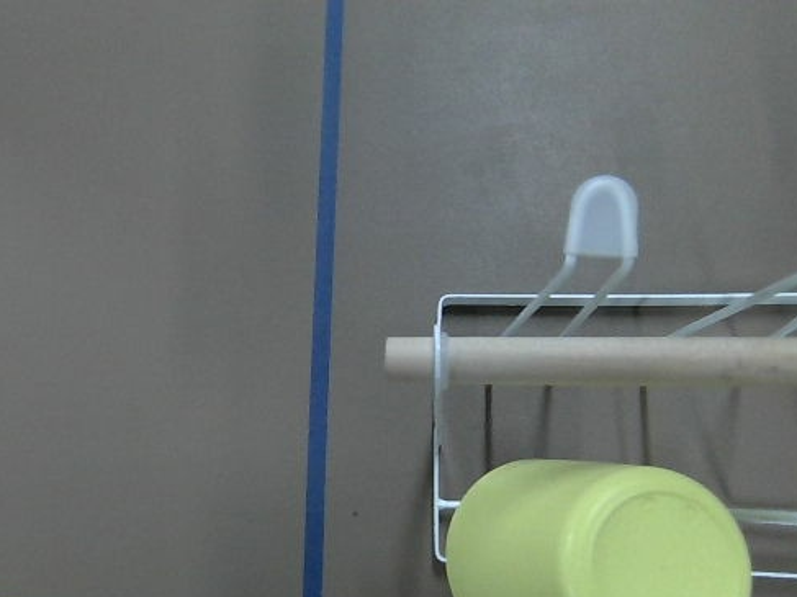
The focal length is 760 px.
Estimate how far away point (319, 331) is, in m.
0.402
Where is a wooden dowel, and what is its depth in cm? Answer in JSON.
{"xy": [478, 360], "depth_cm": 21.0}
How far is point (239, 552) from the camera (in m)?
0.389
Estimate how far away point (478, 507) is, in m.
0.257
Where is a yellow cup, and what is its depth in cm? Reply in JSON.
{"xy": [588, 565], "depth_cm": 20.9}
